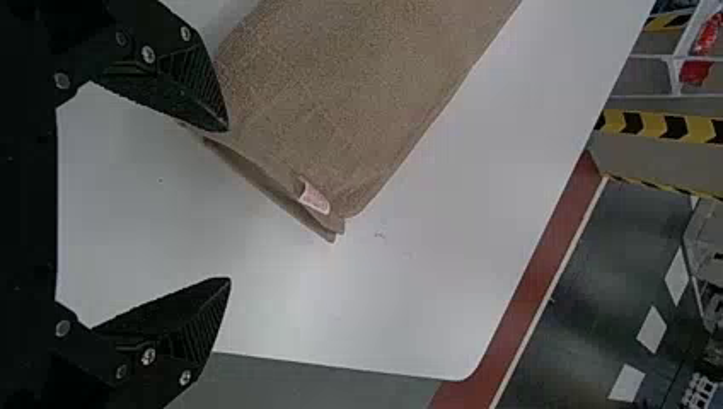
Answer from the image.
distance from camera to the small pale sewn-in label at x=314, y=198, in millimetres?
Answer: 272mm
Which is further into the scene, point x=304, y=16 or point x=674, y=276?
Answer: point x=674, y=276
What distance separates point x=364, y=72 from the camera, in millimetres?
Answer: 284mm
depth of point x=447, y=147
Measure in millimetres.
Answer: 385mm
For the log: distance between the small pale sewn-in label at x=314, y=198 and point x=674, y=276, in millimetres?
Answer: 7510mm
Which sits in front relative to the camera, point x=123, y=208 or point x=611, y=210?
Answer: point x=123, y=208
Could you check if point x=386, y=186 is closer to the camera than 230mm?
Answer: no
